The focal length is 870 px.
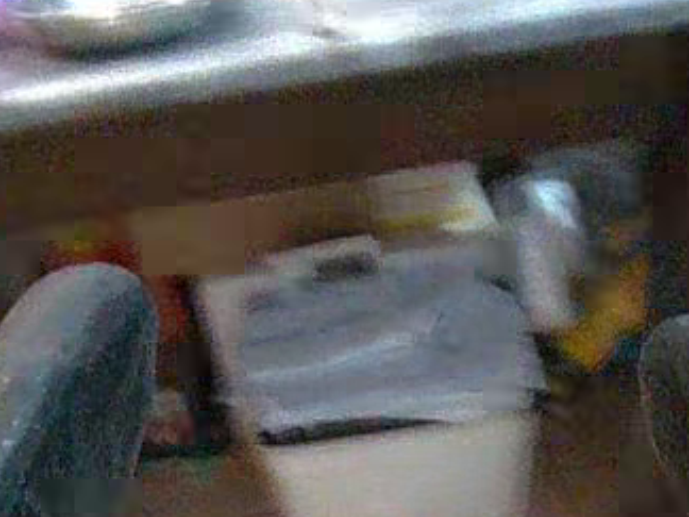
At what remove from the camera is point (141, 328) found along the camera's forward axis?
0.316 ft

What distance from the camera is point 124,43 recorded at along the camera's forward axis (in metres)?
0.501

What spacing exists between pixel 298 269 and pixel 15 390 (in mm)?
973

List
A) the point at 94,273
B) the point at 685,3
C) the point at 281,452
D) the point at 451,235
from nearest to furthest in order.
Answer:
the point at 94,273 < the point at 685,3 < the point at 281,452 < the point at 451,235

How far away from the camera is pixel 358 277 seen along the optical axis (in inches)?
41.32

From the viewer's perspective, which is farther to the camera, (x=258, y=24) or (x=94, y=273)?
(x=258, y=24)

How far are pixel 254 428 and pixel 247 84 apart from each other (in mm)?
532

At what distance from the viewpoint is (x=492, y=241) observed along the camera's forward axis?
1.075 metres

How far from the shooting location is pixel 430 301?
100.3cm

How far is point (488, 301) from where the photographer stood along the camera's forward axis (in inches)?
39.43

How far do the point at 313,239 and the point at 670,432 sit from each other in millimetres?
977

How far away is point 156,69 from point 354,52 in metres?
0.111

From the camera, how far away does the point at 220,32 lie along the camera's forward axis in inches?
20.54

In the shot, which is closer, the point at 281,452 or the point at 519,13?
the point at 519,13

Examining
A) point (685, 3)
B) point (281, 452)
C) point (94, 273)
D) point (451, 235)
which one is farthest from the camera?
point (451, 235)

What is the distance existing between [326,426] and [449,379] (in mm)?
141

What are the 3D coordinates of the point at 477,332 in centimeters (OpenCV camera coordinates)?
(14.8, 8.3, 95.9)

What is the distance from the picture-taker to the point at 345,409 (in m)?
0.918

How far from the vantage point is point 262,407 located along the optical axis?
0.923m

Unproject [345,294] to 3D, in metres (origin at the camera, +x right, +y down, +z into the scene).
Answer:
(0.002, 0.043, 1.036)

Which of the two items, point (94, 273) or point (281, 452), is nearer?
point (94, 273)

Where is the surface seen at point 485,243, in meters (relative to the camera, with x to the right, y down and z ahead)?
(0.177, -0.019, 1.075)

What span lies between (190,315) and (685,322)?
3.470ft
